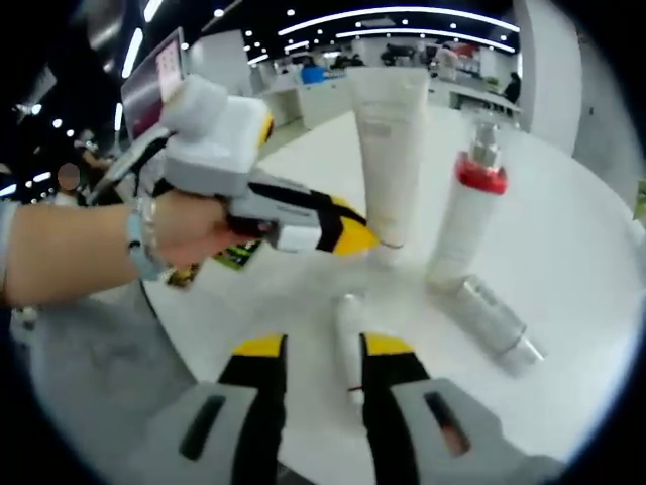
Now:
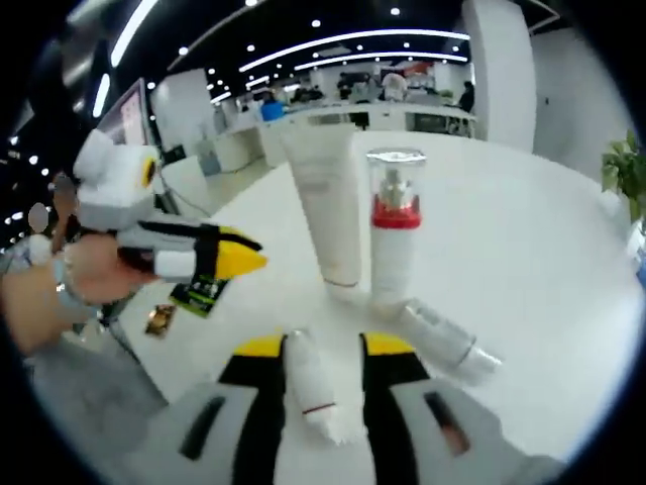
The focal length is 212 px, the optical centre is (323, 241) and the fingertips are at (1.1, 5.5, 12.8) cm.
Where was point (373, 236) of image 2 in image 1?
[454, 194]
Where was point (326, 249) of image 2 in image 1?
[383, 200]
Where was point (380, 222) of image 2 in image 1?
[465, 179]
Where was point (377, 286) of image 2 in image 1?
[441, 252]
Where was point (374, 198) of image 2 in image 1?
[461, 153]
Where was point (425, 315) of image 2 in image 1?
[483, 294]
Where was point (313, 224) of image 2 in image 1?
[370, 171]
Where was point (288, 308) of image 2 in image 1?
[333, 268]
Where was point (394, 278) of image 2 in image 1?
[465, 245]
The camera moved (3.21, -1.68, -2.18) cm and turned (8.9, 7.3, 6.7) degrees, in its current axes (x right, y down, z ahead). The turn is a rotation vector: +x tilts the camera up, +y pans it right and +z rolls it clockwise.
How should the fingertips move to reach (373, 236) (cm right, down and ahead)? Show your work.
In image 1: (454, 194)
Lens distortion: too large to triangulate
Estimated depth ≈ 15.6 cm
Right of the camera = (x − centre x) × depth / focal length = (373 − 323) × 15.6 / 212 = 3.7 cm
Down from the camera = (y − centre y) × depth / focal length = (236 − 241) × 15.6 / 212 = -0.4 cm
From the fingertips = (right, down, depth) − fingertips = (3.7, -0.4, 15.6) − (1.1, 5.5, 12.8) = (2.6, -5.9, 2.8) cm
If I closed now, would that point be between the fingertips? no
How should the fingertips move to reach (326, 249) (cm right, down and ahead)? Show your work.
In image 1: (383, 200)
Lens distortion: too large to triangulate
Estimated depth ≈ 19.5 cm
Right of the camera = (x − centre x) × depth / focal length = (326 − 323) × 19.5 / 212 = 0.3 cm
Down from the camera = (y − centre y) × depth / focal length = (249 − 241) × 19.5 / 212 = 0.7 cm
From the fingertips = (right, down, depth) − fingertips = (0.3, 0.7, 19.5) − (1.1, 5.5, 12.8) = (-0.8, -4.8, 6.7) cm
If I closed now, would that point be between the fingertips? no
